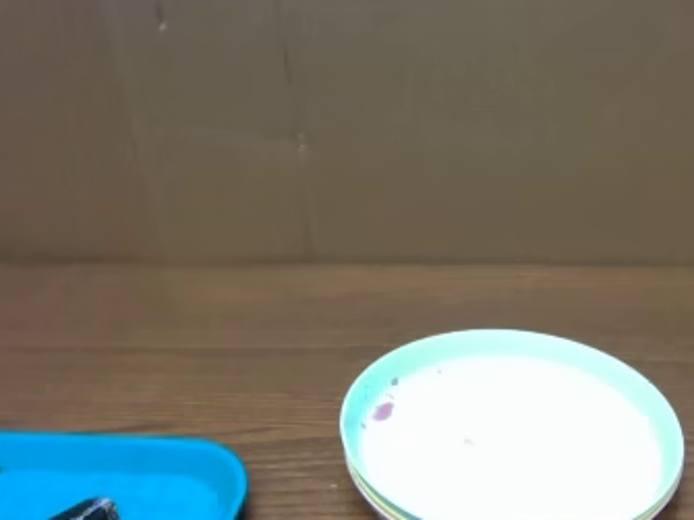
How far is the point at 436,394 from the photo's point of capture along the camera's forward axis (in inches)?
16.19

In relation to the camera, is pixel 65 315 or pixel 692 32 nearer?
pixel 692 32

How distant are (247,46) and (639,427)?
1.420 feet

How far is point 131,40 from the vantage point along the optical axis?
0.606 m

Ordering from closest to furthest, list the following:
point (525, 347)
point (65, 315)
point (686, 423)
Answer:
point (686, 423), point (525, 347), point (65, 315)

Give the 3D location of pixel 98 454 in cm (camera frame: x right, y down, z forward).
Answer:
(-14.0, 11.2, 40.2)

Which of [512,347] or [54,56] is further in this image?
[54,56]

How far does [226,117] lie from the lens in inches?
24.38

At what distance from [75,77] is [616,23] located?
46.4 centimetres

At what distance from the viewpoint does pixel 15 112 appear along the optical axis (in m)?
0.661

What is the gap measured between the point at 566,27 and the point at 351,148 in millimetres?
208

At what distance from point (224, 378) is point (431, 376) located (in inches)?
5.99

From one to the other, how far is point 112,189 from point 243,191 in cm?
12.7

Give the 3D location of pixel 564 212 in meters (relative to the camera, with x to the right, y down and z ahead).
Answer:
(0.198, -0.043, 0.591)

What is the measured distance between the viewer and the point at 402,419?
39.3 cm

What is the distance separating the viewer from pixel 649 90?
530 millimetres

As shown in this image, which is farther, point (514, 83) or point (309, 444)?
point (514, 83)

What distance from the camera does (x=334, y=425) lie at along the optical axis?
42.0cm

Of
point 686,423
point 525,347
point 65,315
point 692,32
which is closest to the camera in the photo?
point 686,423

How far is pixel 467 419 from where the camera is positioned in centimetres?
39.0

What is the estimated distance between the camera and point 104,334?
1.855 feet

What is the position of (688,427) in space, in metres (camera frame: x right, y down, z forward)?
(0.207, 0.102, 0.378)

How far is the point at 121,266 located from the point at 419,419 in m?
0.411
